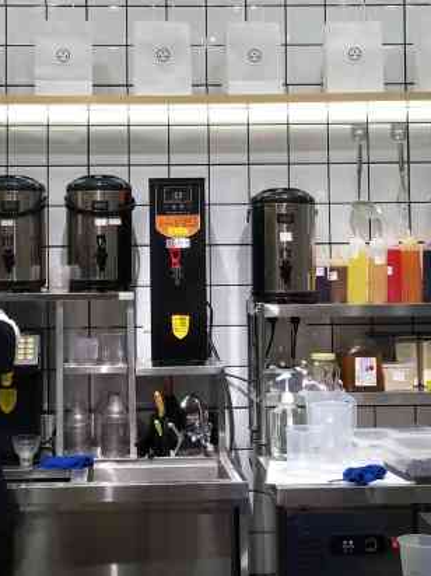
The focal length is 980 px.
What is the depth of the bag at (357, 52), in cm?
364.9
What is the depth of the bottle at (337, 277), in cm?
345.6
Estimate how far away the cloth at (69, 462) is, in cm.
331.5
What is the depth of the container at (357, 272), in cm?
346.1
